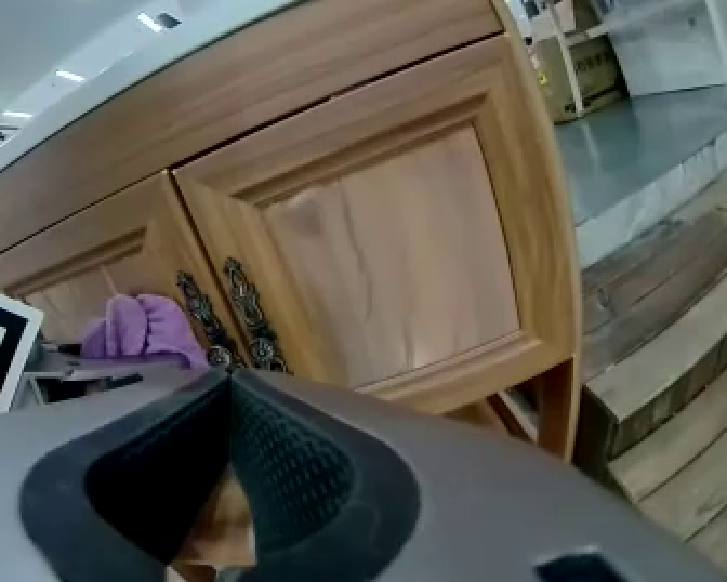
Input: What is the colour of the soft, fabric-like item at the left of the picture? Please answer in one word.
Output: Purple
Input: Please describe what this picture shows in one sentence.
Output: The picture shows a close view of a wooden cabinet with two doors and ornate dark metal handles, with a gripper in the foreground, a purple cloth at the left, and wooden planks at the right.
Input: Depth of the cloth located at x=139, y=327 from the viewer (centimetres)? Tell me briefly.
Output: The cloth located at x=139, y=327 has a depth from the camera of 21.0 centimeters.
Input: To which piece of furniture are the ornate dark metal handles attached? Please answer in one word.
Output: Cabinet
